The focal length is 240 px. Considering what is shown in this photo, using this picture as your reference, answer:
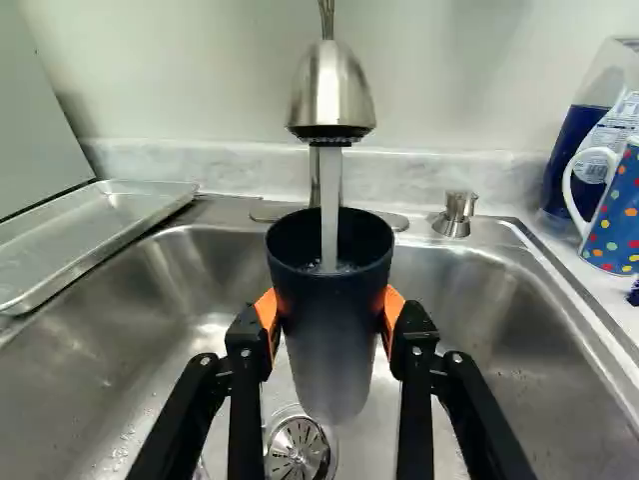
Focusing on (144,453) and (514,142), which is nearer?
(144,453)

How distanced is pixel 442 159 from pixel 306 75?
0.32 m

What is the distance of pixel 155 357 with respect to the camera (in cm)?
36.8

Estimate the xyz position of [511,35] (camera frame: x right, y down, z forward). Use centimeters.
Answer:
(24.2, -28.5, 30.3)

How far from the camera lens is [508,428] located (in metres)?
0.09

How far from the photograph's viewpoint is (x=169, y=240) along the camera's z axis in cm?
36.3

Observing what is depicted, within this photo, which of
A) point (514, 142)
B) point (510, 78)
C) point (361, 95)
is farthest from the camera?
point (514, 142)

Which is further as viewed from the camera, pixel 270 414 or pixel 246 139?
pixel 246 139

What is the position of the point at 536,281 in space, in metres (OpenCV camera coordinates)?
(0.237, 0.037, 0.268)

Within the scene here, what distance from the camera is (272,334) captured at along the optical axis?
142 millimetres

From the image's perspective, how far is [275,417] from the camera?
34.1 centimetres

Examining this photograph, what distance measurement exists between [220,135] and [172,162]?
0.370ft

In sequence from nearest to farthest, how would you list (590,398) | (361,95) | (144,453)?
(144,453) → (361,95) → (590,398)

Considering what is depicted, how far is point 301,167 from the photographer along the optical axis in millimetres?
424

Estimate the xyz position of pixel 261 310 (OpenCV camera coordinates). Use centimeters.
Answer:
(-4.2, 3.7, 14.5)

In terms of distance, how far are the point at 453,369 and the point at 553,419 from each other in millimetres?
209

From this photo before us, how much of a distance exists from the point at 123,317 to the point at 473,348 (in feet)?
1.62

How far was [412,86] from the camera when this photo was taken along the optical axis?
13.91 inches

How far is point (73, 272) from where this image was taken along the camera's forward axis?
253mm

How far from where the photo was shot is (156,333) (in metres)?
0.37

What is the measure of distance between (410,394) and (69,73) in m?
0.72

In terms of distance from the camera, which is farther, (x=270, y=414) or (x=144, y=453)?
(x=270, y=414)

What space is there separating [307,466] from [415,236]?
337 mm
